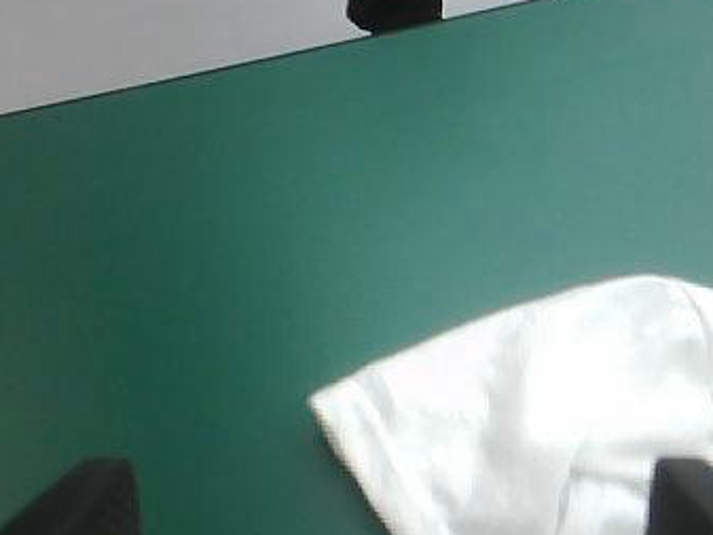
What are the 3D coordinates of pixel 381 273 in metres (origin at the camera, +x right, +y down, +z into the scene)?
(0.011, 0.003, 0.446)

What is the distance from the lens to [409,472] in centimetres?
39.3

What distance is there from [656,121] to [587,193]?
49 mm

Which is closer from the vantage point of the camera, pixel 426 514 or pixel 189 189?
pixel 426 514

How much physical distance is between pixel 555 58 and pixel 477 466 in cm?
20.6

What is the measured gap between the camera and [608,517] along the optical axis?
1.245ft

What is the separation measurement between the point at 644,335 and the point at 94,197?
25.4 cm

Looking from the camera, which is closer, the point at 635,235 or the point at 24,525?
the point at 24,525

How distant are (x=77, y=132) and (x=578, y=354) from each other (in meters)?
0.263

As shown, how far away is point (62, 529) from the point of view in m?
0.098

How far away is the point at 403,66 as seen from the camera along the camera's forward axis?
502mm

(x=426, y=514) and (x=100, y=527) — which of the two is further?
(x=426, y=514)

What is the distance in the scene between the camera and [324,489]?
402 millimetres

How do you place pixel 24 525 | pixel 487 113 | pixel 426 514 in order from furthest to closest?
1. pixel 487 113
2. pixel 426 514
3. pixel 24 525

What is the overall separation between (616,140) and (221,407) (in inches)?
8.21

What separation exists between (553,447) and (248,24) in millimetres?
1426

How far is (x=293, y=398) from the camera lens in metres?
0.423

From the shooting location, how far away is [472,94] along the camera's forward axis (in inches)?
19.18

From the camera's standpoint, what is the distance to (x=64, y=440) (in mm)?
426

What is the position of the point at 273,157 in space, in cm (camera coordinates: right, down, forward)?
(-3.8, -5.1, 48.5)

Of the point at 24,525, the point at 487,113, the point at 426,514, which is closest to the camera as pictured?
the point at 24,525

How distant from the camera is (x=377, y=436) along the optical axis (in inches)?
15.77

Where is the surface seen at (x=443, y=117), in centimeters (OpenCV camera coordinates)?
(4.0, -7.0, 48.3)
